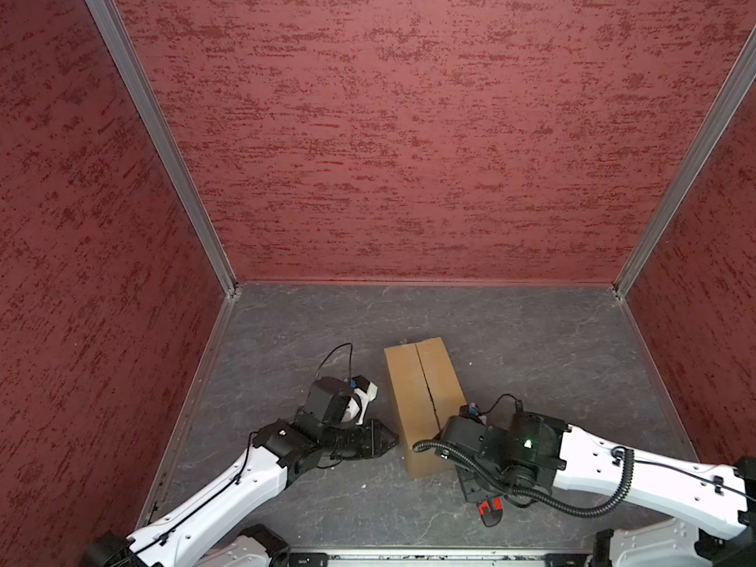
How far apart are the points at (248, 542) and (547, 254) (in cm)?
100.4
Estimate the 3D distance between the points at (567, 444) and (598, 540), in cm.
34.1
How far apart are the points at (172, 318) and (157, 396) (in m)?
0.183
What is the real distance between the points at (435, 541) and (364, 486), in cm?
17.7
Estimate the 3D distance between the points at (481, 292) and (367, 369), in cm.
41.6
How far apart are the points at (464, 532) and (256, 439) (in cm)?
47.0
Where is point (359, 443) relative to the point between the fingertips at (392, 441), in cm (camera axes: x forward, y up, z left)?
-9.2, 2.4, 5.3
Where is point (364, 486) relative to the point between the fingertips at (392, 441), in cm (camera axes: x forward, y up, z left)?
6.7, -11.5, 6.1
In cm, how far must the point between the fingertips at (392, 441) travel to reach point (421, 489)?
14.7
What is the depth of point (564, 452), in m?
0.470
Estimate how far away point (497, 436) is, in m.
0.544
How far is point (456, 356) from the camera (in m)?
1.069
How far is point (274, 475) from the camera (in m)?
0.536
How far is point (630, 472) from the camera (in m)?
0.412
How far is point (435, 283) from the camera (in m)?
1.267
